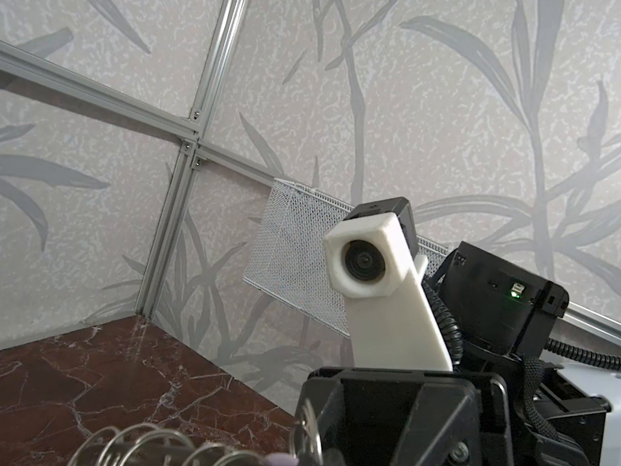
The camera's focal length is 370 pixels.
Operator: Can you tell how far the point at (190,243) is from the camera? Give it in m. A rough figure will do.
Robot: 0.83 m
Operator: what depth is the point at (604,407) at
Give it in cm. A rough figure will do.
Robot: 24 cm
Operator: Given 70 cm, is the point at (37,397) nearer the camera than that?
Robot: yes
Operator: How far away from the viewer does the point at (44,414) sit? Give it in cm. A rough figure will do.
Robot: 48 cm
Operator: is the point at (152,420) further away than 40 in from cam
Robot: no
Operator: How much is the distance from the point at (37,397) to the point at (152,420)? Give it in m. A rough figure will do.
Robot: 0.15 m
